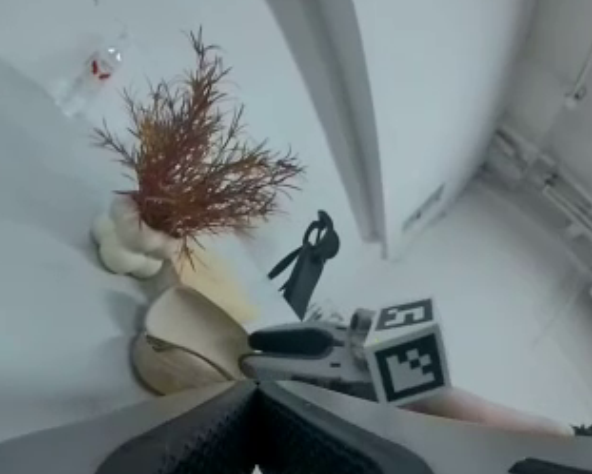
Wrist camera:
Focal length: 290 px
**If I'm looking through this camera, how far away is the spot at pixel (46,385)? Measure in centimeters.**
14.5 cm

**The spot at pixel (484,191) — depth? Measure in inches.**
126.1 in

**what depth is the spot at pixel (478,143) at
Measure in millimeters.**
2391 mm

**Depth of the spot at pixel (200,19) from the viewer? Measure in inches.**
23.4 in

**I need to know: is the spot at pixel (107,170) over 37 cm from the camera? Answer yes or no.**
yes

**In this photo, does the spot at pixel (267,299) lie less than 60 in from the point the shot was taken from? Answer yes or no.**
yes

